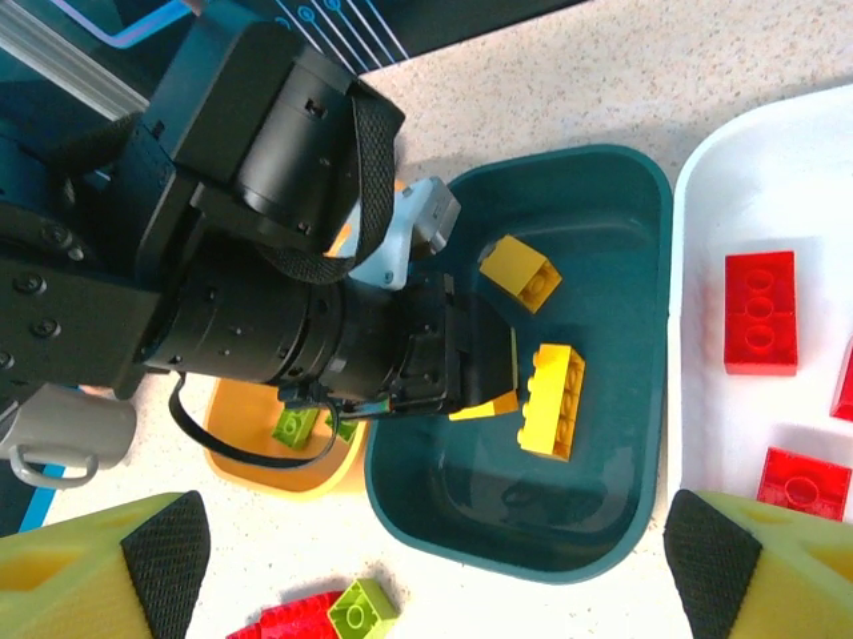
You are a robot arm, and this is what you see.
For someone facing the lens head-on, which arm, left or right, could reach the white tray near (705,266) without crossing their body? Left.
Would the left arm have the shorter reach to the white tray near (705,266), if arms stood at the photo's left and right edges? No.
